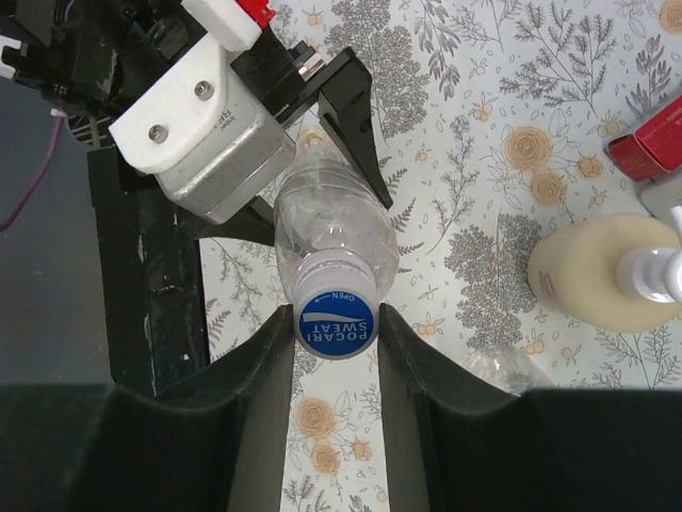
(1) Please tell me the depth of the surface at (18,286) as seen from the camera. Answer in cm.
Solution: 50.1 cm
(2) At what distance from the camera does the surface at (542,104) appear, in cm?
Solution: 37.5 cm
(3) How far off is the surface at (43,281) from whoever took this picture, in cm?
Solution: 49.3 cm
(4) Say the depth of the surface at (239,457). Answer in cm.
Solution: 6.7 cm
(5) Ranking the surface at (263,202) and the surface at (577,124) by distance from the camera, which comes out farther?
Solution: The surface at (577,124)
